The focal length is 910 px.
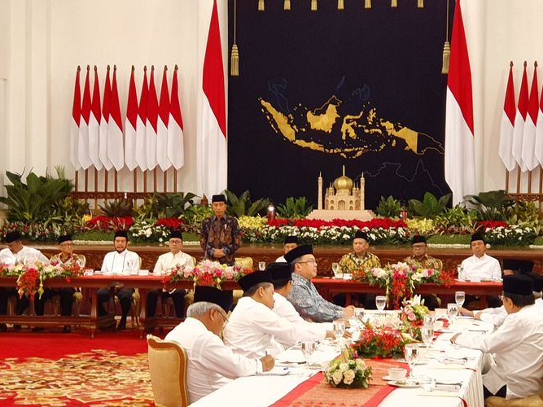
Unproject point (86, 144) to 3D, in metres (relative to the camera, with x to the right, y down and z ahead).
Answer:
(-3.68, -1.18, 18.08)

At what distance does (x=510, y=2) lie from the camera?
17.1m

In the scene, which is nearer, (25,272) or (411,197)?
(25,272)

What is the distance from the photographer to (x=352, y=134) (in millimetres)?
17884

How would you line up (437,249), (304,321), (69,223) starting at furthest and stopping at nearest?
(69,223) > (437,249) > (304,321)

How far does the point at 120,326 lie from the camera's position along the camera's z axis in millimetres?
11813

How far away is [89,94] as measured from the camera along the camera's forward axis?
717 inches

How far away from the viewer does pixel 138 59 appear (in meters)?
18.4

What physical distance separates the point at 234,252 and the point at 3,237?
6.24 meters

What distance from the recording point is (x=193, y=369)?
5260mm

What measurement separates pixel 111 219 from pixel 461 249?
6344 millimetres

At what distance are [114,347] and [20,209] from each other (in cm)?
730

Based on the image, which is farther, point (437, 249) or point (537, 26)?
point (537, 26)

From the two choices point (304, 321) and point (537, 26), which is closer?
point (304, 321)

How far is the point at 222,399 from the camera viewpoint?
14.4ft

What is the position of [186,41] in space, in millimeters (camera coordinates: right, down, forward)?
(-1696, -3254, 18179)

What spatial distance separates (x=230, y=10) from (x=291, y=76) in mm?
1850

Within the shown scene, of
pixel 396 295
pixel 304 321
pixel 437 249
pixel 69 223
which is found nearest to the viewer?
pixel 304 321

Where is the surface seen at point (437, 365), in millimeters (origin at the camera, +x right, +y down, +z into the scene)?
(989, 967, 5398)

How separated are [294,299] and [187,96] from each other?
34.2ft

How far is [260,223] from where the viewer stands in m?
15.7

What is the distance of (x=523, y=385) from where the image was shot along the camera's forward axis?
242 inches

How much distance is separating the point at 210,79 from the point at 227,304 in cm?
1204
